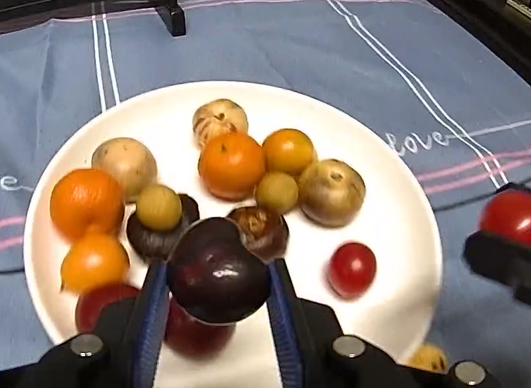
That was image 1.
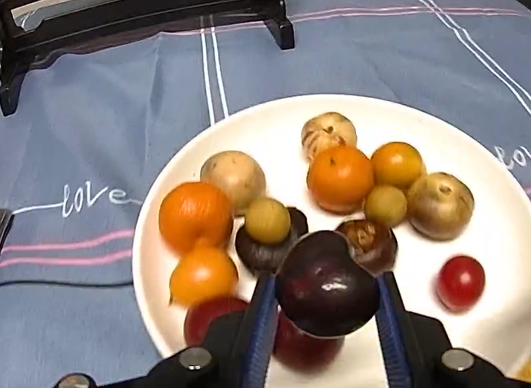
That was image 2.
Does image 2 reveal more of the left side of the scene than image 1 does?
Yes
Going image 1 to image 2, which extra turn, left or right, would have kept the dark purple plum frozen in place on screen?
Right
